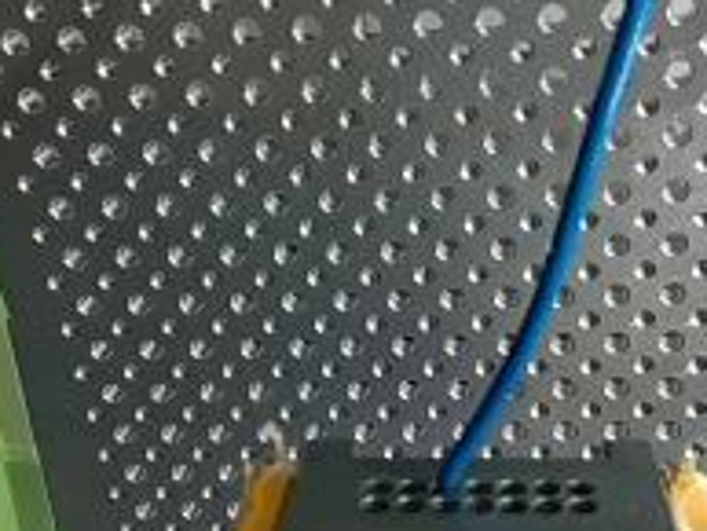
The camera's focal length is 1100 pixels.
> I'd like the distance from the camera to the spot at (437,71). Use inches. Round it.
Roughly 14 inches from the viewpoint.
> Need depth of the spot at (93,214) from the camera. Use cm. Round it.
That's 42 centimeters.
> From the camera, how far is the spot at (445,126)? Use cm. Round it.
It's about 38 centimeters away.
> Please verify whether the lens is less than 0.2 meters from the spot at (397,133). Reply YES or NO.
NO
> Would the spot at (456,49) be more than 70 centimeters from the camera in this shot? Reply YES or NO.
NO
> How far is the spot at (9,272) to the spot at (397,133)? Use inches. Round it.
About 6 inches apart.
